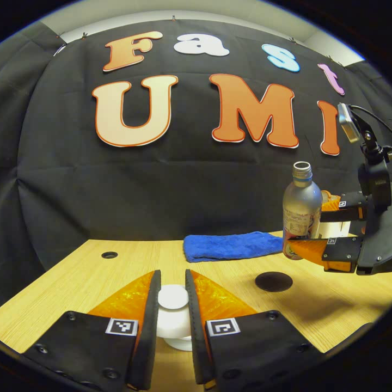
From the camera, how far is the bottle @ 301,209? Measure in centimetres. 22.0
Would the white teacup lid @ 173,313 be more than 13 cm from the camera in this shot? No.
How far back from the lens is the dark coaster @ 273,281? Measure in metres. 0.338
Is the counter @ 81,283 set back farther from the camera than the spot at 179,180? No.
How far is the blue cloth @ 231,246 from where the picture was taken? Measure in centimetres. 53.0
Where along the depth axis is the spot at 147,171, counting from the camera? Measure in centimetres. 57.1
